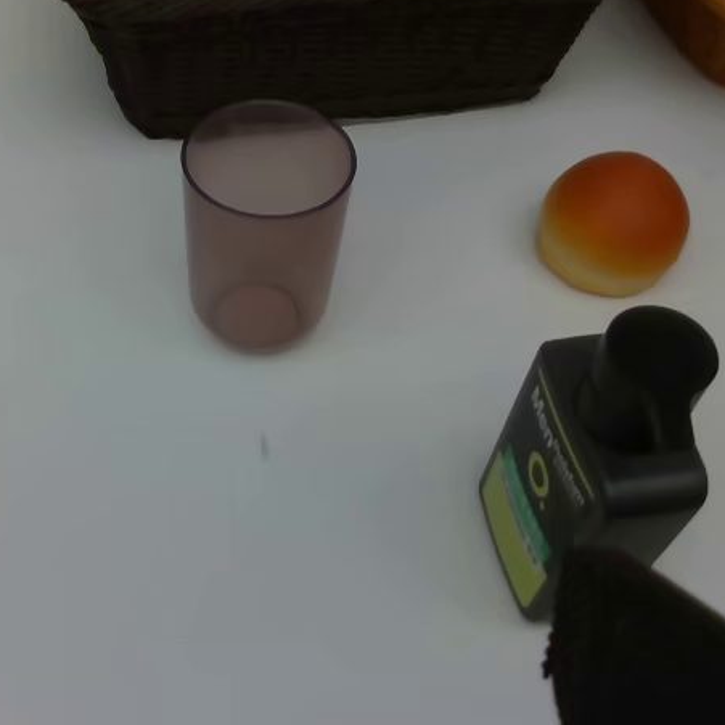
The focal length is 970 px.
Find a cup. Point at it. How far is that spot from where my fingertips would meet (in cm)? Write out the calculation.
Where the fingertips would meet: pixel (249, 581), depth ≈ 12.4 cm
Cup: pixel (266, 221), depth ≈ 35.3 cm
Forward = object depth − fingertip depth = 35.3 − 12.4 = 22.9 cm
Right of the fingertips ≈ 1.2 cm
Down from the fingertips ≈ -7.5 cm
Straight-line distance = √(forward² + right² + down²) = √(22.9² + 1.2² + (-7.5)²) = 24.1 cm
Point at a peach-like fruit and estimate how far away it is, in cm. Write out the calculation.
Location: (614, 221)
Edges: (555, 180), (670, 267)
Size in the image = √((670 − 555)² + (267 − 180)²) = 144 px
True size ≈ 6.4 cm
Distance from the camera = focal length × true size / size in the image = 970 × 6.4 / 144 = 43.1 cm
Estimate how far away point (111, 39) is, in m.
0.460
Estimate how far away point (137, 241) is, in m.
0.473
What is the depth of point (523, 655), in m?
0.350
